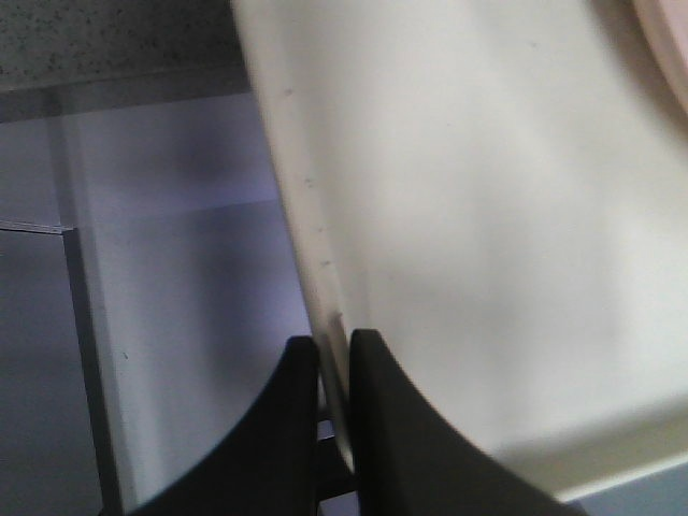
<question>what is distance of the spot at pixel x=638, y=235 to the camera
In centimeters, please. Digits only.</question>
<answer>14.8</answer>
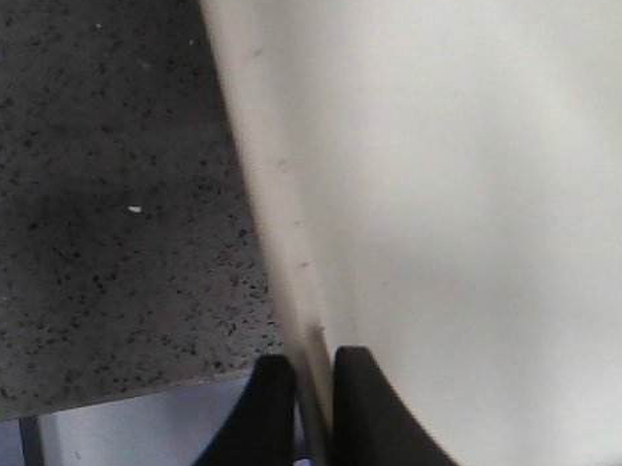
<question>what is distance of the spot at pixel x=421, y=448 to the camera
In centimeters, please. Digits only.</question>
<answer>8.4</answer>
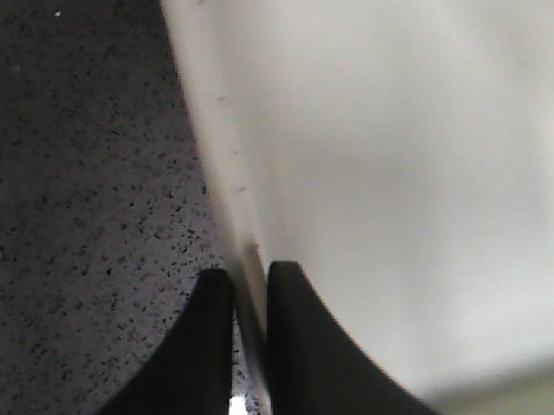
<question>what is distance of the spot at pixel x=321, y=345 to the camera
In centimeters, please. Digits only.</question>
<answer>8.8</answer>
